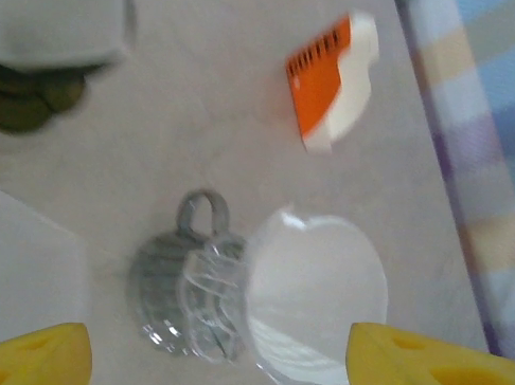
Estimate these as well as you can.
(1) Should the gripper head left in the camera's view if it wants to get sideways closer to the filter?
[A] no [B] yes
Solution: A
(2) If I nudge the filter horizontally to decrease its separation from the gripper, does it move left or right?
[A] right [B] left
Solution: B
